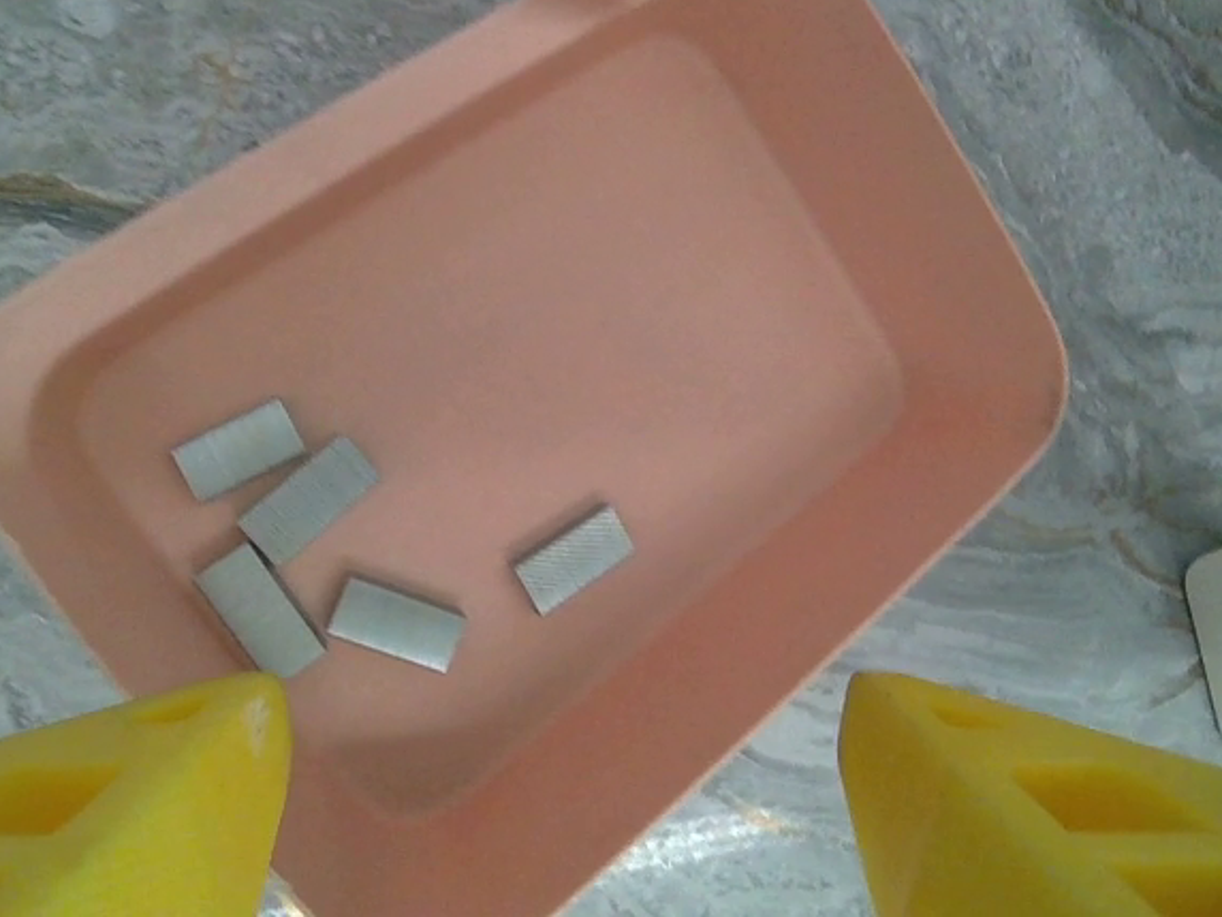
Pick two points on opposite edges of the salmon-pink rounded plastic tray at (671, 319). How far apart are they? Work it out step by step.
True size ≈ 13.4 cm
Edges: (330, 107), (736, 746)
Size in the image = √((736 - 330)² + (746 - 107)²) = 757 px
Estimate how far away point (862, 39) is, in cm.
17.2
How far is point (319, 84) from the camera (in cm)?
17.9
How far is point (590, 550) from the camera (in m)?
0.188
